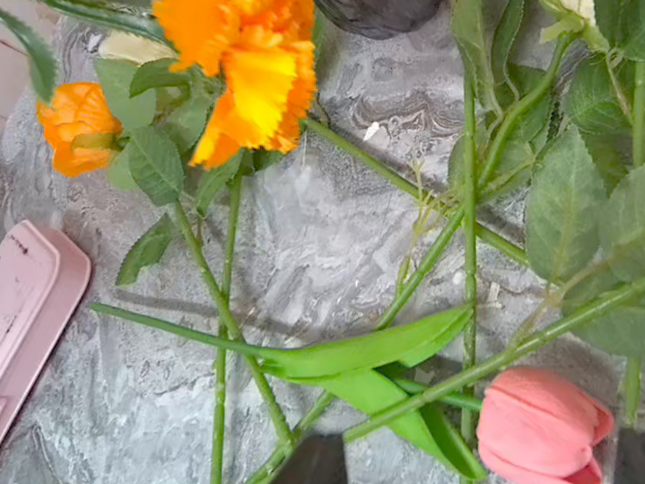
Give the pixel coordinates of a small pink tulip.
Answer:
(541, 434)

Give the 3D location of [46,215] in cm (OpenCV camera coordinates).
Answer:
(-21.6, -2.8, 56.6)

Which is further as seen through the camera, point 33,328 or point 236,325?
point 33,328

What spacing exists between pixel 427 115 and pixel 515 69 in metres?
0.059

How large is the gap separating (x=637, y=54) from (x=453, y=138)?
0.108 metres

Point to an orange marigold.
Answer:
(251, 38)

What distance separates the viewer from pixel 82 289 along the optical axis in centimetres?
48.0

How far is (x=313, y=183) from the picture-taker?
0.358m

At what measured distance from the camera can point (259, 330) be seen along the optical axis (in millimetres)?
353

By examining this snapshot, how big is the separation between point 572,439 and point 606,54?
0.463 ft

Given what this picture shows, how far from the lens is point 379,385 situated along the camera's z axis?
0.259 meters

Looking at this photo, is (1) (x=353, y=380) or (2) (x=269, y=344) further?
(2) (x=269, y=344)

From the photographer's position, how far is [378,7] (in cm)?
32.0

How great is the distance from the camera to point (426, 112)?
12.29 inches

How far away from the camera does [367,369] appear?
0.866 feet

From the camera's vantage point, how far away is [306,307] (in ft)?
1.095

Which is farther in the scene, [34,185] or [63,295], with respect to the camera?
[34,185]

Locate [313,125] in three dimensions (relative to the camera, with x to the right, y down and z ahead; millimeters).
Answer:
(-4, -66, 361)

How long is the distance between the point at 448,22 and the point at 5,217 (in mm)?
456
